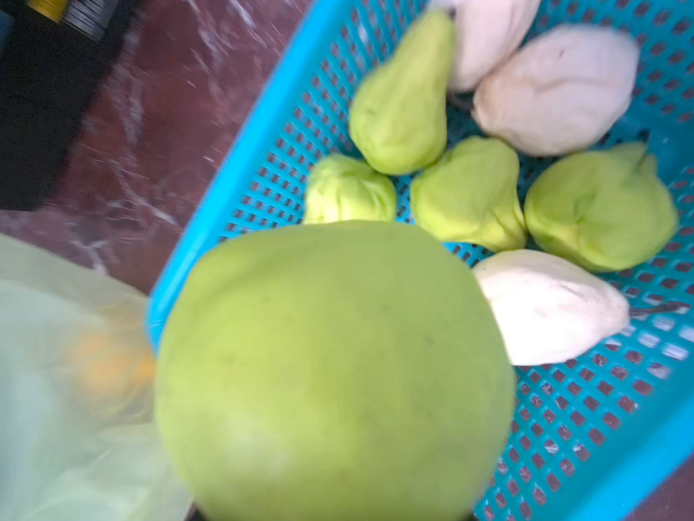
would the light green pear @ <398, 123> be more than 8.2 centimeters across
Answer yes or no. No.
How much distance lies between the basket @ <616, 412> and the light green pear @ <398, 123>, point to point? 19.3 centimeters.
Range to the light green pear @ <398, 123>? 19.9 centimeters.
